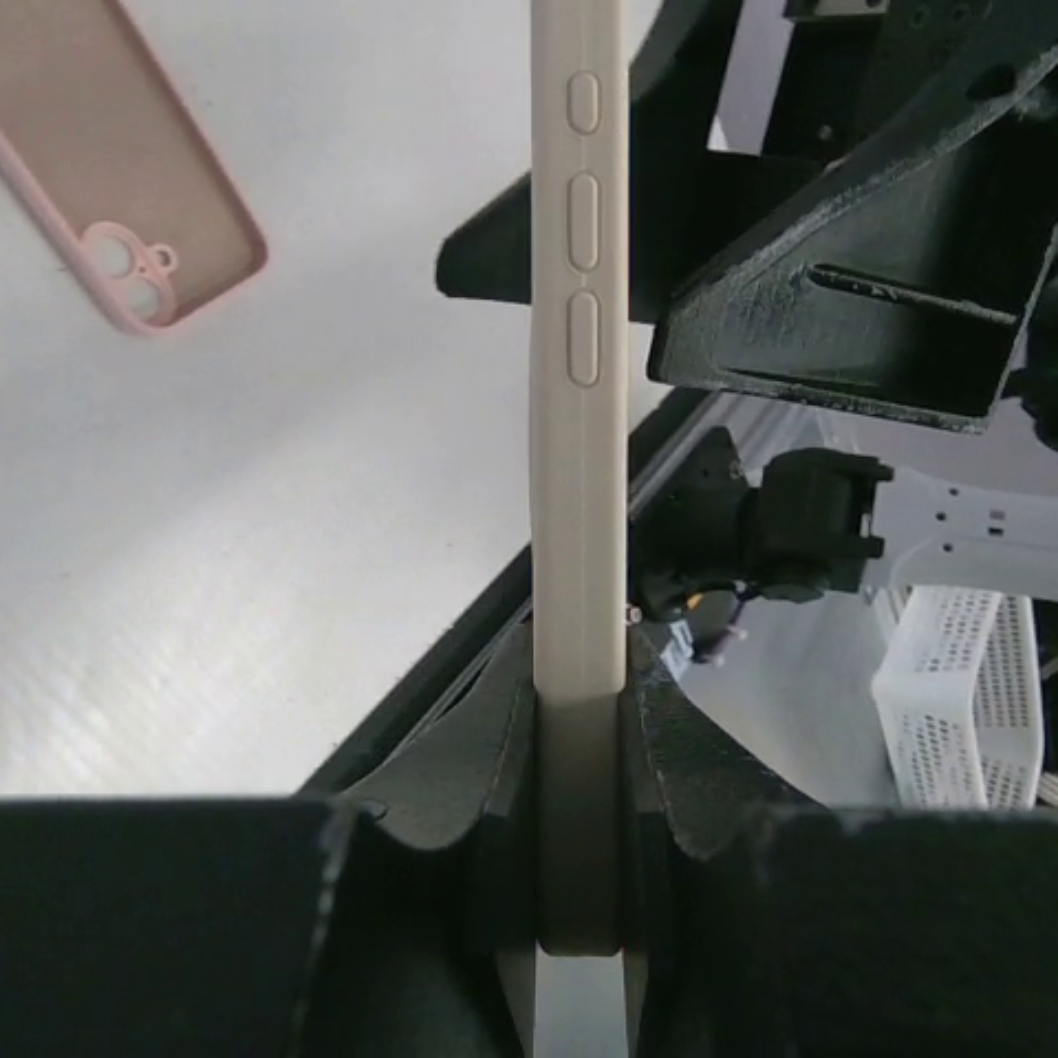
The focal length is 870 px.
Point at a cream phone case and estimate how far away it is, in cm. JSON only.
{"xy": [578, 34], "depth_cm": 10.3}
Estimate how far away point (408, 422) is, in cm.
43.4
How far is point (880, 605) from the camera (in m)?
0.90
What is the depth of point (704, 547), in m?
0.56
